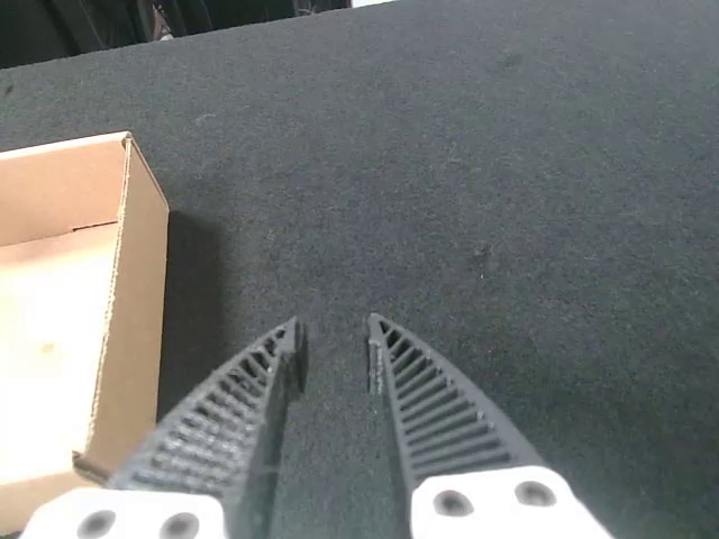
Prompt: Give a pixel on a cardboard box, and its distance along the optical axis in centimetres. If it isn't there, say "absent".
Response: 118,282, 19.6 cm

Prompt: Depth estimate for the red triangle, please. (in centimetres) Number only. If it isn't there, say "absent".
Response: absent

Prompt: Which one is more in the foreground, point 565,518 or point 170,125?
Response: point 565,518

